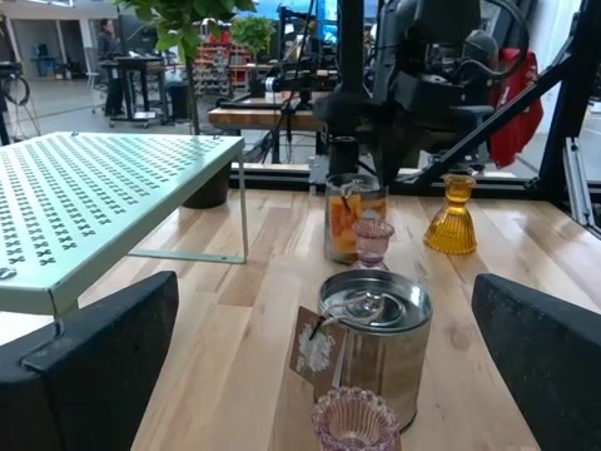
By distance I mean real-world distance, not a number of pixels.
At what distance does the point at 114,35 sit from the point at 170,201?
17.052ft

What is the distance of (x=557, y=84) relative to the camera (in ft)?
2.340

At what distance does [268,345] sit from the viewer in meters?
0.360

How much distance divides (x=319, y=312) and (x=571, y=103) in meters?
0.653

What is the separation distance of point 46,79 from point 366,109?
5379mm

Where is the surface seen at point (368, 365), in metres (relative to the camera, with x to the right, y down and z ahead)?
(0.041, 0.085, 0.246)

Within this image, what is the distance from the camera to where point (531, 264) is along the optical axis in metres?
0.503

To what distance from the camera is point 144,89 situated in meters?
4.353

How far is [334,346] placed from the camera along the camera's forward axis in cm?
24.9

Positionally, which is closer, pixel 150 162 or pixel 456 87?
pixel 150 162

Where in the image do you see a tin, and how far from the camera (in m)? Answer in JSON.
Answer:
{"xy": [372, 332], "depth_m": 0.238}

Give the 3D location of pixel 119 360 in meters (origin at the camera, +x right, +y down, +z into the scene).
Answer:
(-0.035, 0.026, 0.077)

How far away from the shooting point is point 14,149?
38.7 cm

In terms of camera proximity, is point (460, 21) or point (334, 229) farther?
point (334, 229)

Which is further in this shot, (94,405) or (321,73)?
(321,73)

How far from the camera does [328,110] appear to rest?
435 millimetres

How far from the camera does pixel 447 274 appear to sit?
1.567ft

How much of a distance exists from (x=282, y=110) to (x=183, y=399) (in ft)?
4.928
